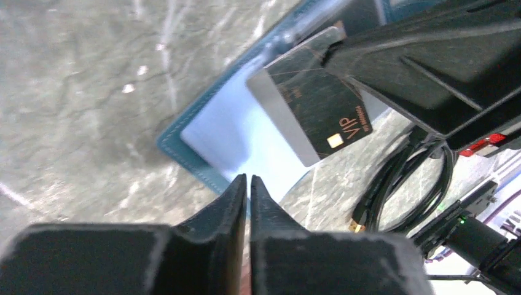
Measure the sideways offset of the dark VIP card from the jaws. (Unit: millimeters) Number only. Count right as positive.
+43
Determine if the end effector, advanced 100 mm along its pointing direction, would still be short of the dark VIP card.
nope
